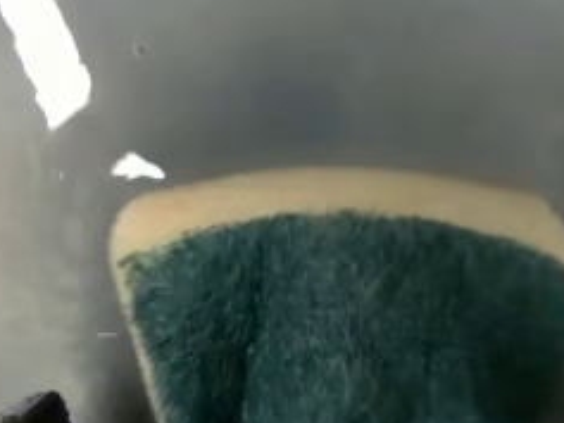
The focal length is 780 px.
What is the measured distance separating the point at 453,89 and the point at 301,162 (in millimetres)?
23

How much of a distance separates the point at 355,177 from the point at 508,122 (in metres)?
0.023

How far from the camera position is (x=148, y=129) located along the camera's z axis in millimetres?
109

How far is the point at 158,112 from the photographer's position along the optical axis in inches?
4.28

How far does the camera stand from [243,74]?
107mm

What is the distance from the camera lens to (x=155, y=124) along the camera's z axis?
109mm

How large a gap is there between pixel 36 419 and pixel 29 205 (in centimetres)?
3.2

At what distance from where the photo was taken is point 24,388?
0.114 m

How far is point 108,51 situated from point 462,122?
0.050 metres

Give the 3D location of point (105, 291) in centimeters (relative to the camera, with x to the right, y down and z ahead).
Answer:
(-2.4, 1.1, 11.2)

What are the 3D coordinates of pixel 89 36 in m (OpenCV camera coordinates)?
(-0.026, -0.024, 0.109)

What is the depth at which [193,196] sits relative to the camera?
10.9 cm

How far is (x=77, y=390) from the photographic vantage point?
0.114 metres

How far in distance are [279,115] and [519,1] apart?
0.037 metres

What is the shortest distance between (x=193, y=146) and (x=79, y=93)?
17 mm

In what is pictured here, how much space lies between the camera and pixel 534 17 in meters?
0.102

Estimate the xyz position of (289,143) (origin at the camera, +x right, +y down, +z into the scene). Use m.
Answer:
(0.001, -0.009, 0.107)

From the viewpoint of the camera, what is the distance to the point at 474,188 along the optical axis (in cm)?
10.5
